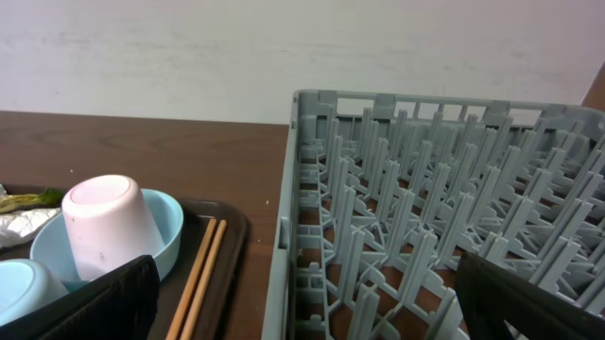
On which side should I place a label so it sits over the small pale-blue bowl located at 51,248, left or right?
A. right
B. left
B.
If an object sitting exactly at the photo's centre swapped places with the small pale-blue bowl located at 51,248, which way would the small pale-blue bowl located at 51,248 move, right or left?
A. left
B. right
B.
